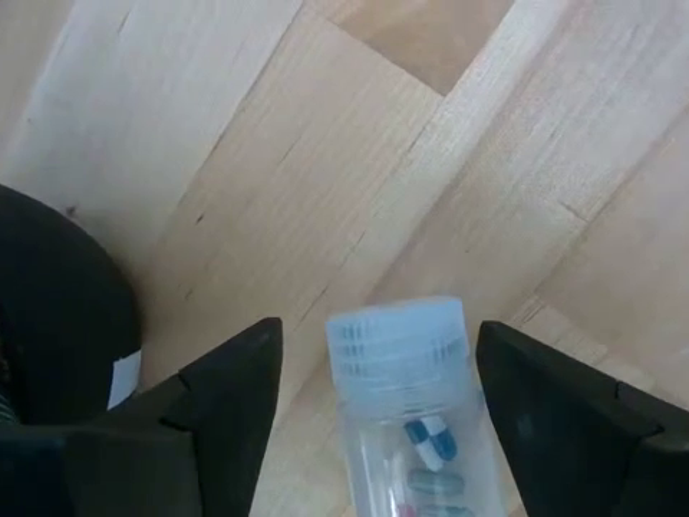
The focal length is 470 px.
Quick one: depth of the white cap at (x=398, y=343)?
Answer:
10.8 centimeters.
how much do we shift the wrist sideways to center the fingers on the white cap at (x=398, y=343)
Answer:
Right by 0.3 centimeters.
